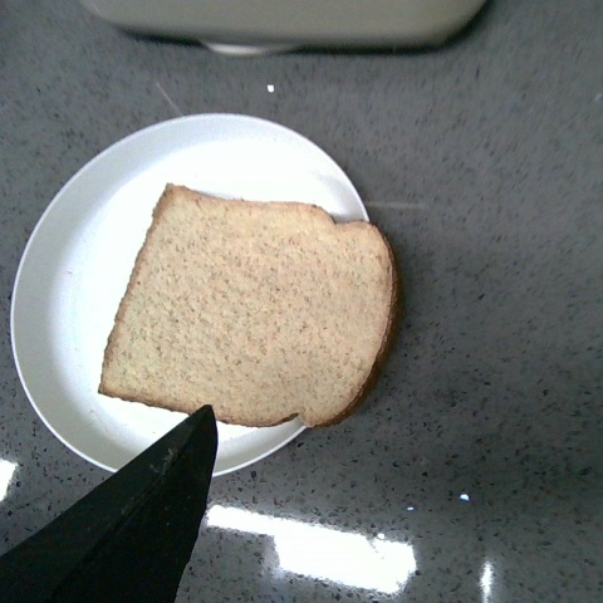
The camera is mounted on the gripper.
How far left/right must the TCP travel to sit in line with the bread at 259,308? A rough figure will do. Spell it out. six centimetres to the left
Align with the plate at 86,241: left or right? left
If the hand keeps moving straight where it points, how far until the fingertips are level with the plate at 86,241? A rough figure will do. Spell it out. eighteen centimetres
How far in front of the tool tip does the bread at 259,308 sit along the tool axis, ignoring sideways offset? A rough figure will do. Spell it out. thirteen centimetres
